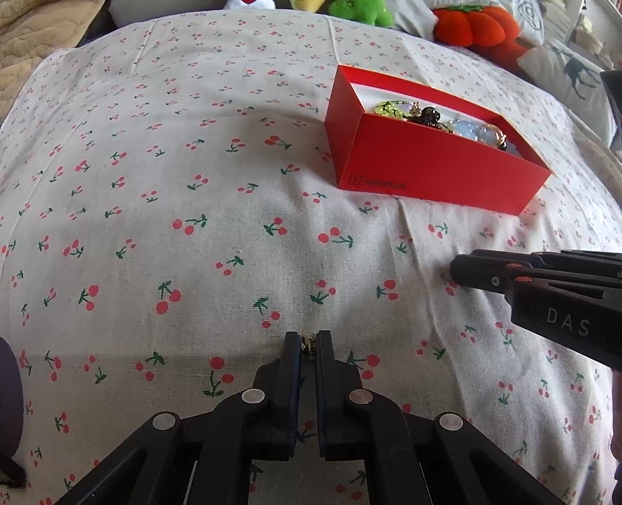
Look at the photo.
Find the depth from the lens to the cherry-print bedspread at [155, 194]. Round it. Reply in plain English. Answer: It's 6 inches away.
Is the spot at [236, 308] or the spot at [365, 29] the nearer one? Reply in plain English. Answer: The spot at [236, 308] is nearer.
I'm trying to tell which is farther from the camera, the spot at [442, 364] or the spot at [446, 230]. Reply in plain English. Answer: The spot at [446, 230] is the farther one.
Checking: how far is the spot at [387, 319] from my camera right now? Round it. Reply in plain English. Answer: Around 5 inches.
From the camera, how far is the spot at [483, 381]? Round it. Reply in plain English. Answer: 5 inches.
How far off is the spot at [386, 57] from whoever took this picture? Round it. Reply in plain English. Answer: Approximately 14 inches.
